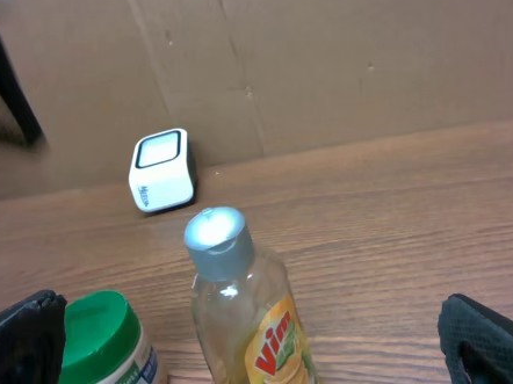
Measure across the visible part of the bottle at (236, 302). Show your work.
Real size ≈ 5.3 cm
Endpoints: (193, 316), (289, 287)
Apparent size = √((289 - 193)² + (316 - 287)²) = 100 px
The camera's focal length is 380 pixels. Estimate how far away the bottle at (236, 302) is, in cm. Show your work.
Distance = focal length × real size / apparent size = 380 × 5.3 / 100 = 20.1 cm
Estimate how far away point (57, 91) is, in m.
0.679
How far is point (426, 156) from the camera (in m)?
0.512
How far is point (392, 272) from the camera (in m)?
0.343
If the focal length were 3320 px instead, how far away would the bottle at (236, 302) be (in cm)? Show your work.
Distance = focal length × real size / apparent size = 3320 × 5.3 / 100 = 176.0 cm
